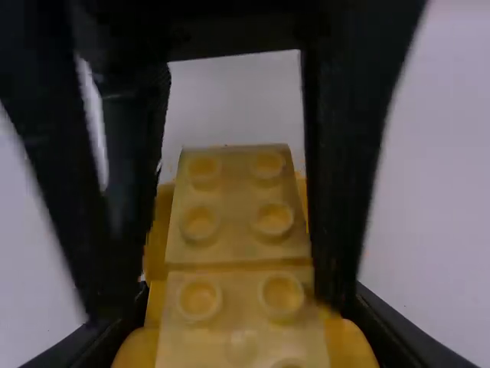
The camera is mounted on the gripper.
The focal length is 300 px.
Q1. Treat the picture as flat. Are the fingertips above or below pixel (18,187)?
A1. Below.

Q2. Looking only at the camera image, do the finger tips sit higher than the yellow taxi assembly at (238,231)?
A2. No.

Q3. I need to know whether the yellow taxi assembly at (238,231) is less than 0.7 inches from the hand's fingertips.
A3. No.

